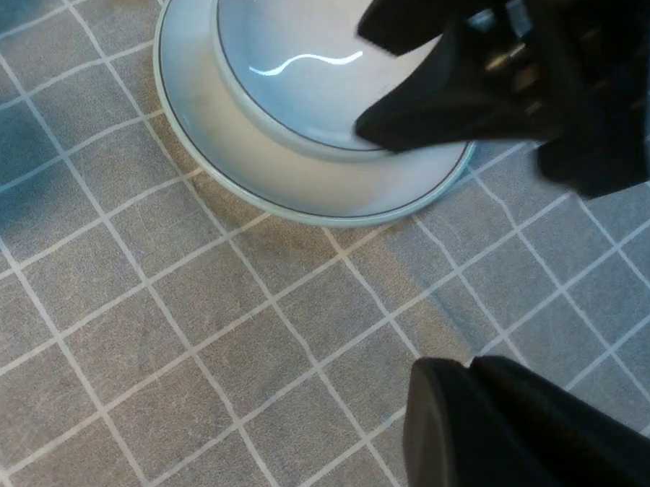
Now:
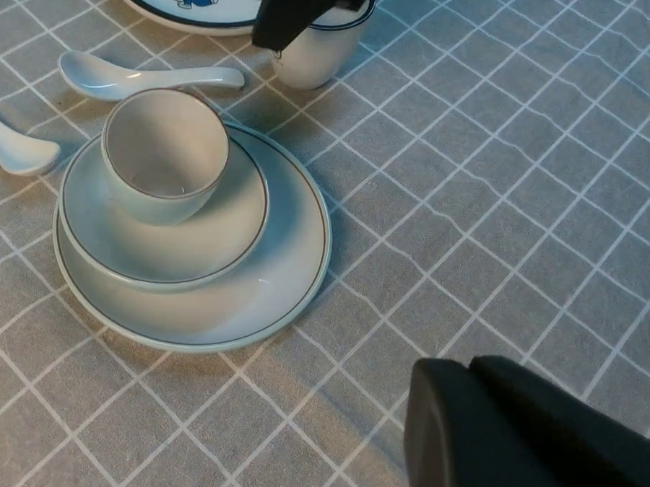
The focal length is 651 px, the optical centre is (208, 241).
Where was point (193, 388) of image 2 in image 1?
[289, 261]
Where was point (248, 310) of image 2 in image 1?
[369, 185]
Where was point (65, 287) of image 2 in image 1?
[158, 113]
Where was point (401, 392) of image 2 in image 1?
[521, 314]
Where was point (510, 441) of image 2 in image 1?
on the gripper
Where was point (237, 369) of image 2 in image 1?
[340, 251]
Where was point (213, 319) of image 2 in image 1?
[327, 186]
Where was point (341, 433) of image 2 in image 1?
[449, 344]
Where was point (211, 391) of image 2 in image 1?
[308, 268]
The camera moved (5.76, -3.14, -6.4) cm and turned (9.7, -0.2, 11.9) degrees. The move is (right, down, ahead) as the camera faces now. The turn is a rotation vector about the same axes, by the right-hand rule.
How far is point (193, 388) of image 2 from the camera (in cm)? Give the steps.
In image 1: (289, 261)
Lens distortion: small
With the camera's turn undone = (289, 261) rotated by (-9.7, 0.2, -11.9) degrees = (307, 354)
Shift in x = 307 - 193 = 114 px
Pixels from centre = 307 - 208 = 99 px
Depth = (focal length · move right - pixels from centre · move ahead) / shift = (651 · 5.76 - 99 · (-6.4)) / 114 = (3749.76 - (-633.6)) / 114 = 4383.36 / 114 = 38.5 cm
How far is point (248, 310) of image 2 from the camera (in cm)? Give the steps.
In image 1: (369, 185)
Lens distortion: small
With the camera's turn undone = (369, 185) rotated by (-9.7, 0.2, -11.9) degrees = (367, 262)
Shift in x = 367 - 248 = 119 px
Pixels from centre = 367 - 208 = 159 px
Depth = (focal length · move right - pixels from centre · move ahead) / shift = (651 · 5.76 - 159 · (-6.4)) / 119 = (3749.76 - (-1017.6)) / 119 = 4767.36 / 119 = 40.1 cm
